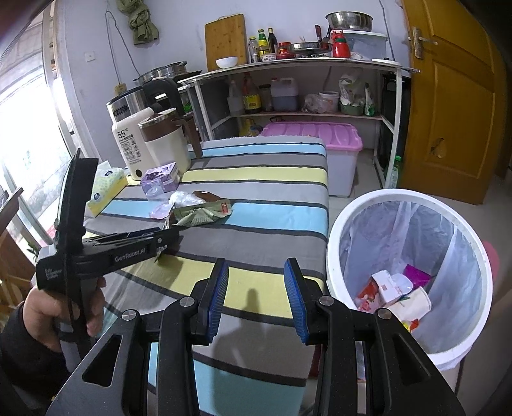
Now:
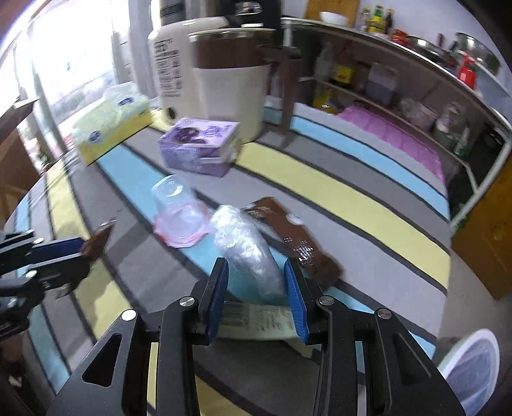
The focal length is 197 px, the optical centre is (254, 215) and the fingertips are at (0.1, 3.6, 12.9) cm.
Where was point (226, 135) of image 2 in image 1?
[171, 168]
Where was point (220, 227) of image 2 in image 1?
[177, 198]
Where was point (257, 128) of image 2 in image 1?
[187, 163]
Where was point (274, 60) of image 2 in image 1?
[181, 124]
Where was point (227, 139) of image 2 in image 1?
[172, 170]
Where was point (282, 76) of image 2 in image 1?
[187, 132]
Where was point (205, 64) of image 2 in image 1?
[150, 138]
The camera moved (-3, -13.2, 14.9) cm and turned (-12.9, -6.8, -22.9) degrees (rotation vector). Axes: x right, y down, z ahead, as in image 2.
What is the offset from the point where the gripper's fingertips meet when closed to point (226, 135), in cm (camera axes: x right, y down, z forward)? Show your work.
In image 1: (171, 168)
Lens distortion: too large to triangulate
Depth ~ 16.9 cm
Right of the camera ~ -2.5 cm
Down from the camera ~ -7.2 cm
From the fingertips = (right, down, depth) - fingertips = (-2.5, -7.2, 16.9) - (0.1, 3.6, 12.9) = (-2.6, -10.8, 4.0) cm
Would closing now pinch that exact spot? no
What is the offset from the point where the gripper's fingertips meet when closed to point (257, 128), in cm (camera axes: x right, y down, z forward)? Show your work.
In image 1: (187, 163)
Lens distortion: too large to triangulate
Depth ~ 21.6 cm
Right of the camera ~ 0.3 cm
Down from the camera ~ -10.2 cm
From the fingertips = (right, down, depth) - fingertips = (0.3, -10.2, 21.6) - (0.1, 3.6, 12.9) = (0.2, -13.8, 8.7) cm
Would closing now pinch that exact spot? no
